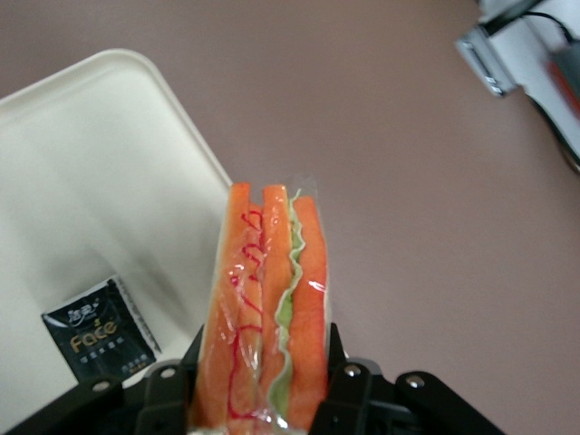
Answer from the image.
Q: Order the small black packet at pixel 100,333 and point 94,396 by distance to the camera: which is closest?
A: Point 94,396.
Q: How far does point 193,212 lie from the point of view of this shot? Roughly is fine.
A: 0.30 m.
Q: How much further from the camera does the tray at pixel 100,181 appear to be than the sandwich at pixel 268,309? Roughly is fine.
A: 0.16 m.
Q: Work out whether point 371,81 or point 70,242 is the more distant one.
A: Point 371,81.
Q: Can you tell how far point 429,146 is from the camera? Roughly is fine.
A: 0.35 m.
